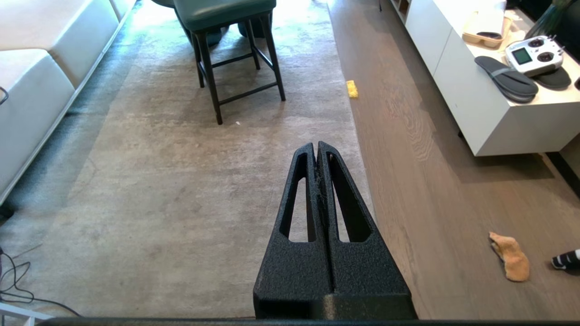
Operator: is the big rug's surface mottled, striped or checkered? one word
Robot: mottled
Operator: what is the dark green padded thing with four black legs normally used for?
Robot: sitting on
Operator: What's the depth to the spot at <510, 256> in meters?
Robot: The estimated depth of the spot at <510, 256> from the camera is 1.11 metres.
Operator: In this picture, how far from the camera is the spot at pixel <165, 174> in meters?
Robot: Seen from the camera, the spot at pixel <165, 174> lies at a depth of 1.46 metres.
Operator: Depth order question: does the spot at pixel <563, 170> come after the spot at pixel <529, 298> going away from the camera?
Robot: Yes.
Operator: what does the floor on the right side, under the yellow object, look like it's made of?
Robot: wood or wood-look planks
